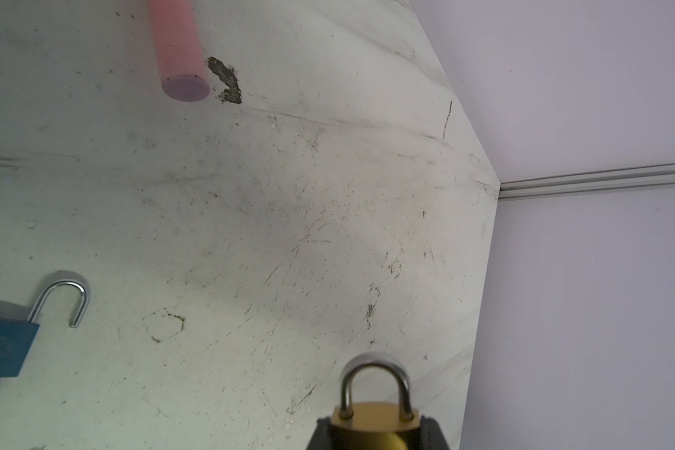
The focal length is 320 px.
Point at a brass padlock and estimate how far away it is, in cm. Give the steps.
Position in the image: (372, 429)
Edge pixels: (330, 428), (418, 431)
Size in the image = √((418 − 330)² + (431 − 428)²) = 88 px
True size ≈ 2.4 cm
Depth = focal length × true size ÷ size in the image = 320 × 2.4 ÷ 88 = 8.7 cm
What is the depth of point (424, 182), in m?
0.476
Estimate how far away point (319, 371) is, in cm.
32.1
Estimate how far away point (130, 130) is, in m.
0.197
